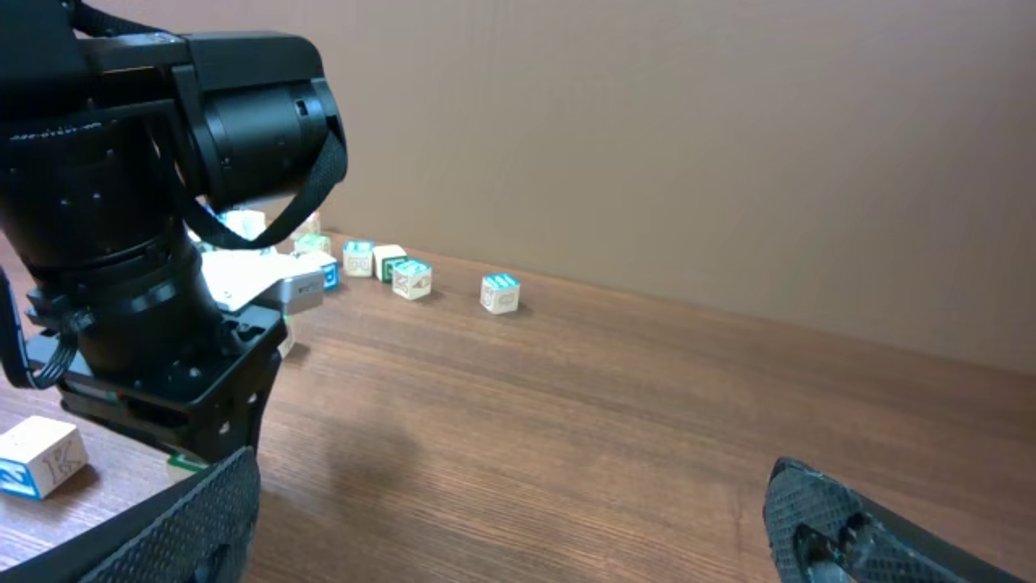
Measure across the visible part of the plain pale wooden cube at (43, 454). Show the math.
Real span ≈ 4.4 cm
Edges: (43, 418), (43, 497)
Span in pixels = 497 − 418 = 79 px
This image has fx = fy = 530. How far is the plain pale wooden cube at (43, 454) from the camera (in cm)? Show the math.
Depth = focal length × real span ÷ span in pixels = 530 × 4.4 ÷ 79 = 29.5 cm
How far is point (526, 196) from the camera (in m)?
0.619
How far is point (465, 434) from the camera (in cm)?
37.7
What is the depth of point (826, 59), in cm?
48.6
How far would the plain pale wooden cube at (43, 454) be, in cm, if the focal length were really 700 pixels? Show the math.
Depth = focal length × real span ÷ span in pixels = 700 × 4.4 ÷ 79 = 39.0 cm
